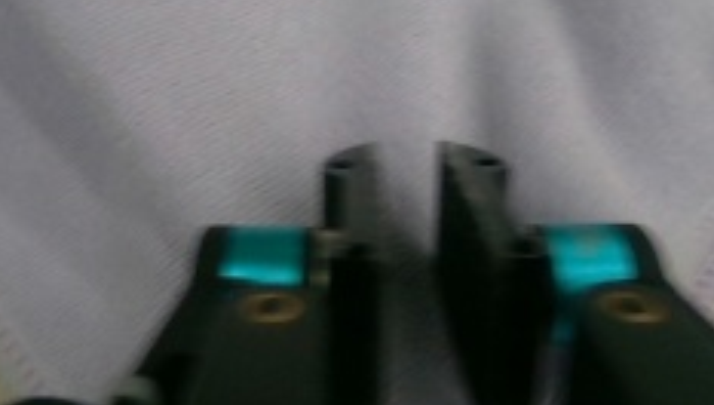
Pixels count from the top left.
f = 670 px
Give the depth of point [53, 53] relative to the camera. A rough figure will do.
Answer:
Around 13 centimeters
Depth to point [488, 75], please. A rough figure will do.
Answer:
Around 12 centimeters
Any idea how far point [53, 53] is from point [332, 305]? A rough figure will do.
Answer:
Around 8 centimeters
